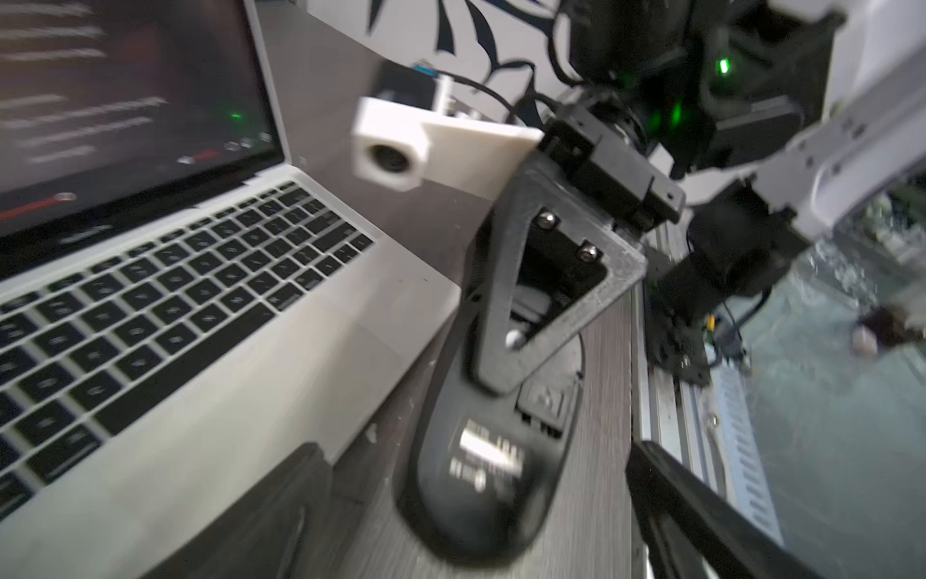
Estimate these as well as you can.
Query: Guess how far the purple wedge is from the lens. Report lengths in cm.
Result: I don't see the purple wedge anywhere in the frame.
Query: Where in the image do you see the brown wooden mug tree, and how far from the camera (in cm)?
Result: I can't answer that: there isn't a brown wooden mug tree in the photo.
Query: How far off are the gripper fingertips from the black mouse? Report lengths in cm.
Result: 0.9 cm from the fingertips.
